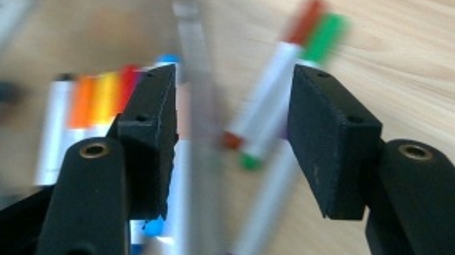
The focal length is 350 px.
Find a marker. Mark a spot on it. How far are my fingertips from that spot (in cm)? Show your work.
Where the fingertips would meet: at (226, 99), depth ~ 11.2 cm
Marker: at (240, 131), depth ~ 24.6 cm
Ahead = object depth - fingertip depth = 24.6 - 11.2 = 13.4 cm
Right of the fingertips ~ 2.0 cm
Down from the fingertips ~ 3.0 cm
Distance = sqrt(ahead**2 + right**2 + down**2) = sqrt(13.4**2 + 2.0**2 + 3.0**2) = 13.9 cm
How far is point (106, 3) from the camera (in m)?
0.349
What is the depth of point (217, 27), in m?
0.302
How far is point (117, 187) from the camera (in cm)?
6.0
